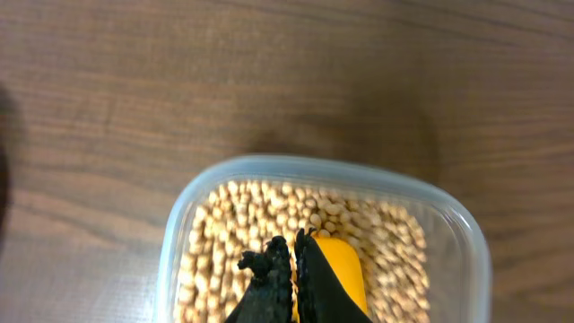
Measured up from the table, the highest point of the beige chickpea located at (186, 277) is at 2.7 inches.
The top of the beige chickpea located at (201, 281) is 2.7 inches above the table.
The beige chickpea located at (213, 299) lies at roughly 5.7 inches from the camera.
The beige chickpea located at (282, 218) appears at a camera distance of 6.2 inches.
